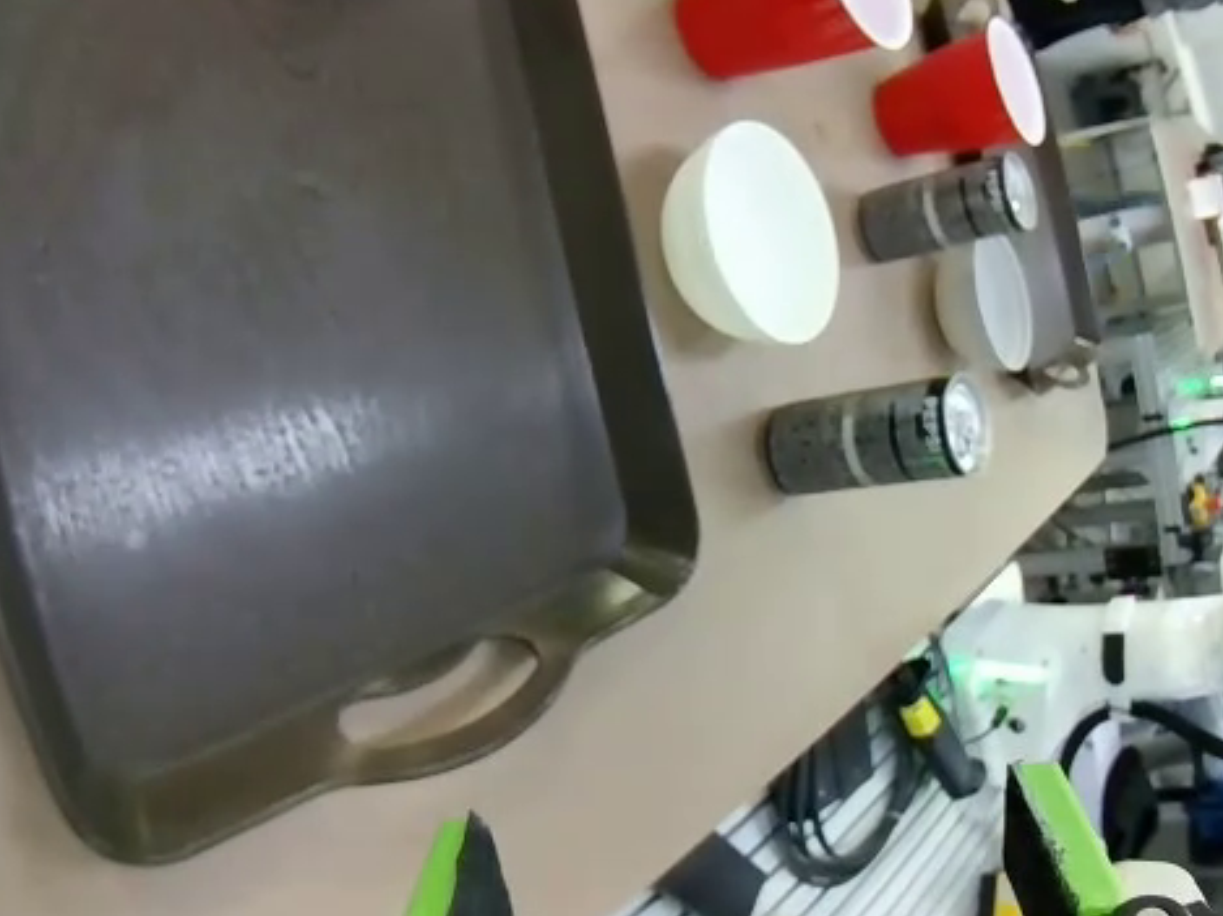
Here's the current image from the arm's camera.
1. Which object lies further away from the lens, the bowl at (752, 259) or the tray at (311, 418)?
The bowl
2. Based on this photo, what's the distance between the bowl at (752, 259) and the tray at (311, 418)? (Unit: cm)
21.9cm
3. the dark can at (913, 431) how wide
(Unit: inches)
1.9in
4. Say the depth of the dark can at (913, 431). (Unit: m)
0.446m
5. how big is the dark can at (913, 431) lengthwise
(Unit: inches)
4.6in
